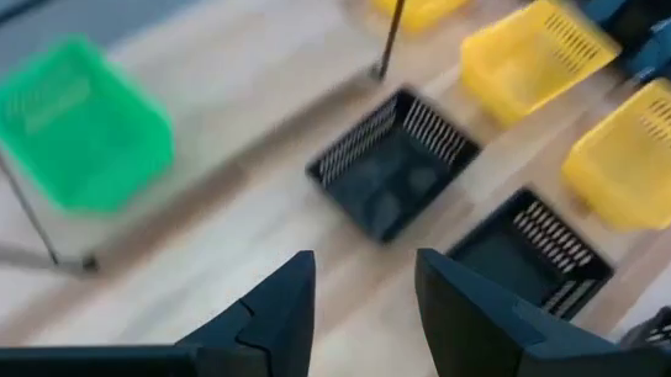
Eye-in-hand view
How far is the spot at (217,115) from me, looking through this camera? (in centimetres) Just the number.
43.4
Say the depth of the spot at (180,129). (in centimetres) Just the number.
42.3
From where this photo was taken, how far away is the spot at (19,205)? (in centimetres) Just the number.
42.5
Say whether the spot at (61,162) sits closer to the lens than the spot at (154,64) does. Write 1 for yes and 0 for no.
1
